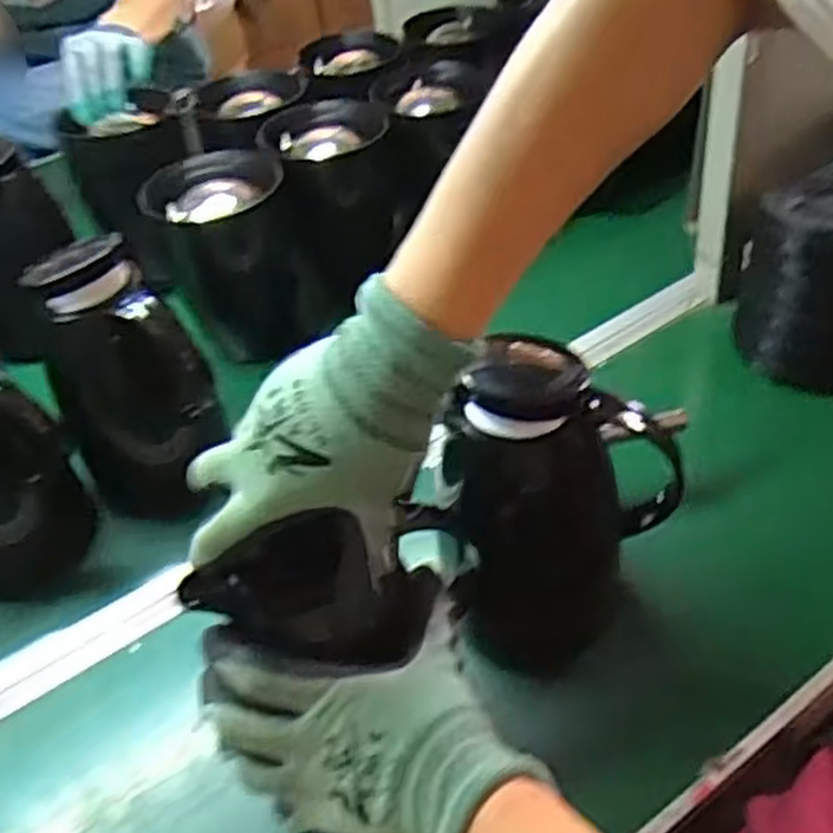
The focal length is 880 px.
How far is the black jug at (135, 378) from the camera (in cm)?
72.8
